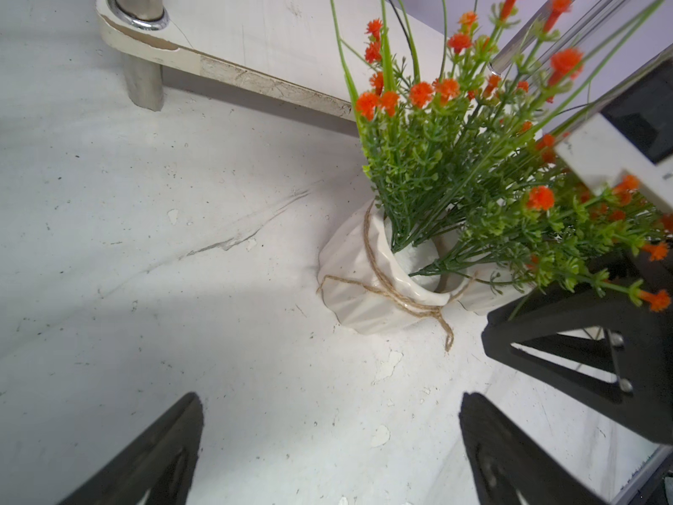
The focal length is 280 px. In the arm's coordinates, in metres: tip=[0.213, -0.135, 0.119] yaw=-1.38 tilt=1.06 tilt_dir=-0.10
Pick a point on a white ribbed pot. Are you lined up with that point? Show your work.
White ribbed pot: at (370, 312)
Going straight down, the gripper lands at: (259, 414)
Error right in the picture ≈ 0.058 m
Error up in the picture ≈ 0.058 m
Picture right, in the arm's axes = (cos(yaw), sin(yaw)) = (cos(-1.38), sin(-1.38)) = (0.190, -0.982)
Picture up, in the arm's axes = (-sin(yaw), cos(yaw)) = (0.982, 0.190)
Move = error right * picture right + error up * picture up = 0.058 * (0.190, -0.982) + 0.058 * (0.982, 0.190) = (0.068, -0.046) m
Goal = tip + move = (0.213, -0.135) + (0.068, -0.046) = (0.281, -0.181) m
Distance to move = sqrt(0.068^2 + (-0.046)^2) = 0.082 m
Lined up (within 0.02 m)? 0.082 >= 0.02, so no
